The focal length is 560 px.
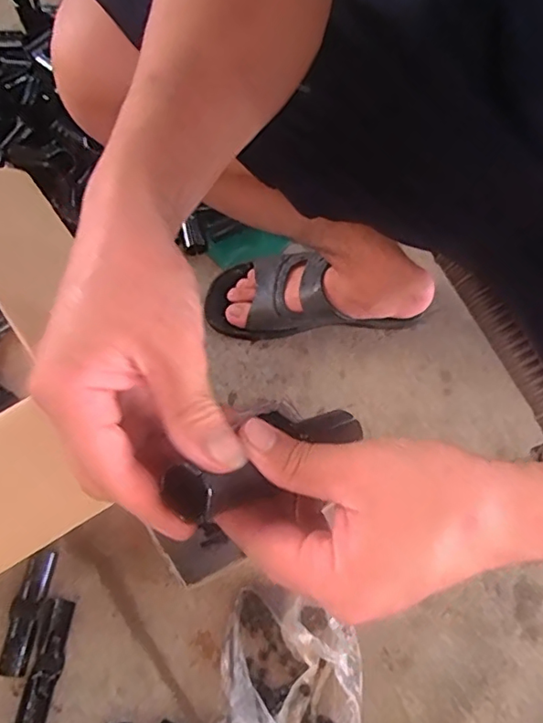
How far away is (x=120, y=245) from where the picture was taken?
248 mm

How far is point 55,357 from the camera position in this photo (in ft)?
0.79

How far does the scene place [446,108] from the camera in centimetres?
47.0

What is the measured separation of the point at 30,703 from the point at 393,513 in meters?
0.57

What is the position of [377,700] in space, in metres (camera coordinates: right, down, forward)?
(0.115, 0.368, 0.604)

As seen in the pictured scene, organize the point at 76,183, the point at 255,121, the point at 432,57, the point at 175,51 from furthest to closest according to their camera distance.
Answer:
1. the point at 76,183
2. the point at 432,57
3. the point at 255,121
4. the point at 175,51

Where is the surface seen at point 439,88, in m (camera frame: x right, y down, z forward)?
(0.140, -0.228, 0.468)

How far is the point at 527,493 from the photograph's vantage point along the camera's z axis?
0.786 feet

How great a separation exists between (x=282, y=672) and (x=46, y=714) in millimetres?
259

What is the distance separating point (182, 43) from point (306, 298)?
40.9 centimetres

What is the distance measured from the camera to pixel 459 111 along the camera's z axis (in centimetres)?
46.9

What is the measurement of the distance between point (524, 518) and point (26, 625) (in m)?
0.59

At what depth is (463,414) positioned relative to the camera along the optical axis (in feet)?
2.33

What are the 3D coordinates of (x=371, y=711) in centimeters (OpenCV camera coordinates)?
(10.8, 37.9, 60.2)

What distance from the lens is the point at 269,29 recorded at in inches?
12.48

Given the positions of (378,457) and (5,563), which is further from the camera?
(5,563)

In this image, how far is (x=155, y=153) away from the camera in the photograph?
274 millimetres

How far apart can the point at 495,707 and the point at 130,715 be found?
39.4cm

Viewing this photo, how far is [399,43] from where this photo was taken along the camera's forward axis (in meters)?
0.46

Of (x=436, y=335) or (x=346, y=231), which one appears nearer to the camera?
(x=346, y=231)

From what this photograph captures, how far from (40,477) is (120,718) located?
0.28m

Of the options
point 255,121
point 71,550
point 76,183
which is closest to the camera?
point 255,121
